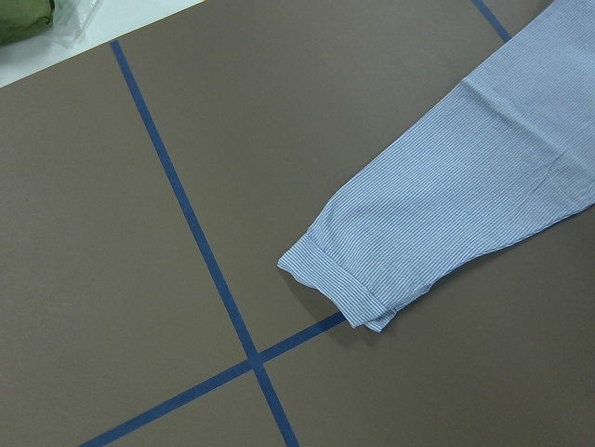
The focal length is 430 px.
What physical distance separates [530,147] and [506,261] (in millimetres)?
125

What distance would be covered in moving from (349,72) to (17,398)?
460 millimetres

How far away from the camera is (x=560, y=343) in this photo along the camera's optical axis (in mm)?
388

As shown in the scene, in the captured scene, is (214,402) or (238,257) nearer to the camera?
(214,402)

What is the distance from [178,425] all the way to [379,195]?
282 mm

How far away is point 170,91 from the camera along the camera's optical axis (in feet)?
1.57

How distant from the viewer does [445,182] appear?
0.43m

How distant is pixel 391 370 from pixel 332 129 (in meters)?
0.25

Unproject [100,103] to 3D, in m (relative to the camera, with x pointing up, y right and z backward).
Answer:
(0.135, -0.219, -0.479)

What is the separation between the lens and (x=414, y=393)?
38.0 centimetres

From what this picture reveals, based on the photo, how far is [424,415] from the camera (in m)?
0.38

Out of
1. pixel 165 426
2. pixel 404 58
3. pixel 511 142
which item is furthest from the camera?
pixel 404 58

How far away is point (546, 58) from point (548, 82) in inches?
1.21

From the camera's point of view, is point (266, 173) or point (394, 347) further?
point (266, 173)

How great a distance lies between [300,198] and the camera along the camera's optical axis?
17.25 inches

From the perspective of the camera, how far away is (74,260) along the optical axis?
0.43 metres

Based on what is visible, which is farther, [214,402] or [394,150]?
[394,150]

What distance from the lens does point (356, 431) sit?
0.37m

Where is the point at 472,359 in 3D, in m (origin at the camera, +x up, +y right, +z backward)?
(-0.120, 0.156, -0.387)

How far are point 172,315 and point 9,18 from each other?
0.50 metres

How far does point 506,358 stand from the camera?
0.39 meters

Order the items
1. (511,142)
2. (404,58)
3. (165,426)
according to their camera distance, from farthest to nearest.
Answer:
1. (404,58)
2. (511,142)
3. (165,426)

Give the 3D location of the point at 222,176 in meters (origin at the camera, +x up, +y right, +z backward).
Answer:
(0.051, -0.078, -0.448)
